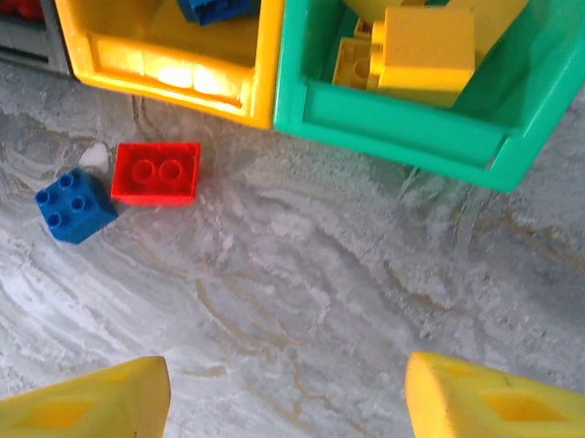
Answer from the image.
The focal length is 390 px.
If the gripper's shell got scuffed by the red lego at <155, 172>, which side, right or left in the camera's view, would the scuff most likely be on?
Options: right | left
left
After turning this image 90 degrees to the right, is the yellow container at <131, 41> in the top or bottom half?
Options: top | bottom
top
Suppose the red lego at <155, 172> moved straight down the image without any sideways drift. Would it end up in the left half of the frame?
Options: yes | no
yes
